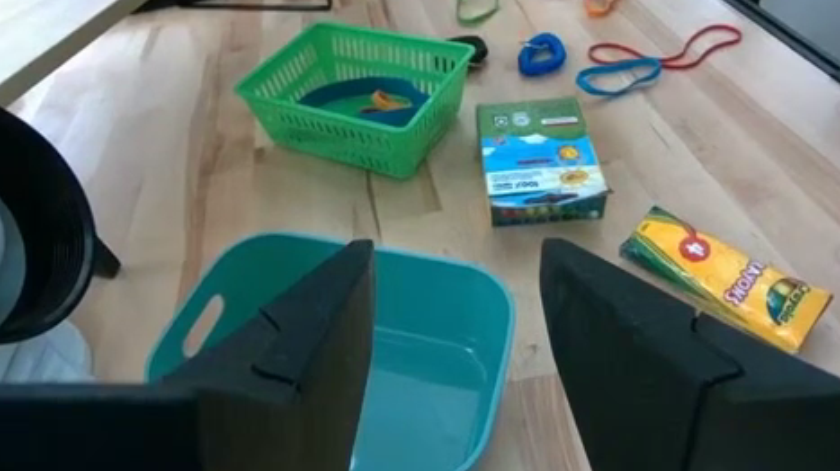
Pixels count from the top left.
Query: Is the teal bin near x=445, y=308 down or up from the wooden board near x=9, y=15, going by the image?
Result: down
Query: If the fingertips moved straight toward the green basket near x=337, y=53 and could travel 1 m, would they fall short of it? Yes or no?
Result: no
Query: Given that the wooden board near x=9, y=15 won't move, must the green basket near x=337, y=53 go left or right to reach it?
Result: left
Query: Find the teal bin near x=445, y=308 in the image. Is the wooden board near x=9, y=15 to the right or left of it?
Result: left
